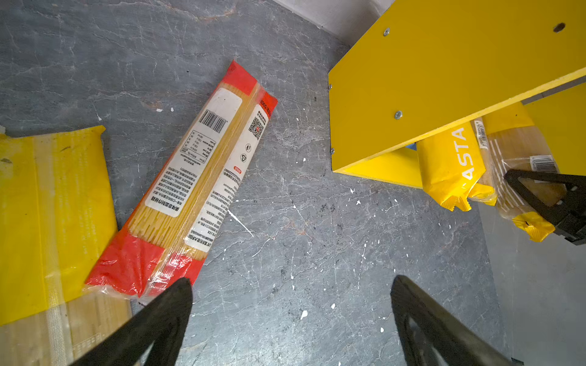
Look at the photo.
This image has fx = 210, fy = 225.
Operator: Looking down the gripper's axis, how far ahead of the tips is the red-ended pack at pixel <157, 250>, in inches?
Robot: 3.6 inches
Operator: Looking down the gripper's axis, how far ahead of the tips is the outer yellow bag at pixel <452, 168>, in inches?
Robot: 5.4 inches
Operator: left or right of the gripper, the red-ended pack?
Robot: Left
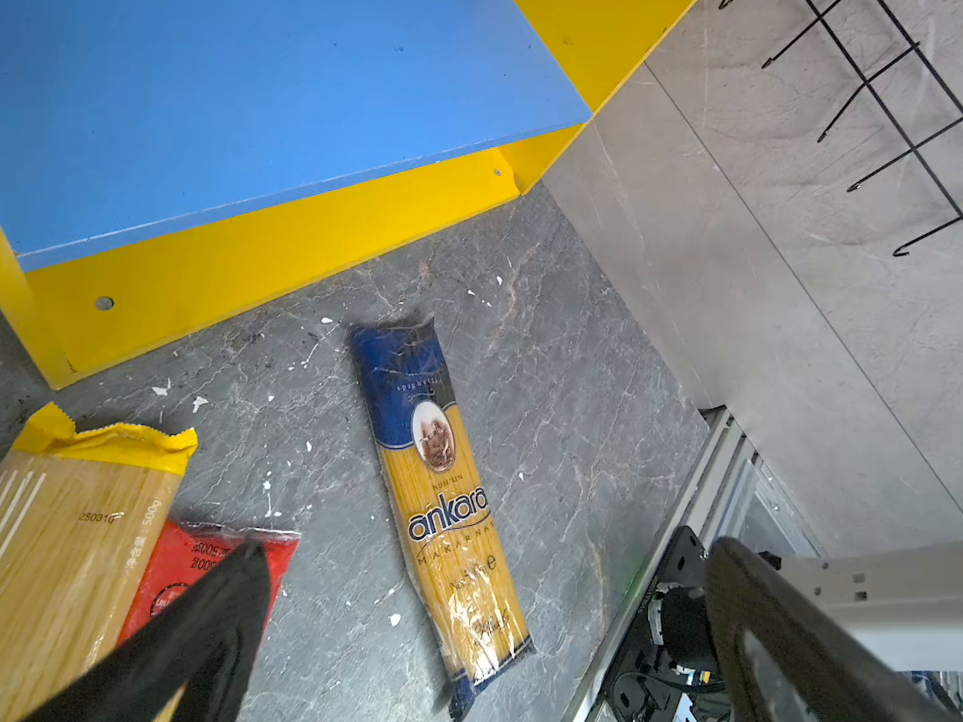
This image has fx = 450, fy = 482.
Operator: Looking down the gripper's axis, how far ahead of the tips is the long yellow plastic spaghetti bag at pixel <458, 570>, in inches?
Robot: 6.2 inches
Operator: left or right of the gripper, the long yellow plastic spaghetti bag at pixel <458, 570>?
Robot: Left
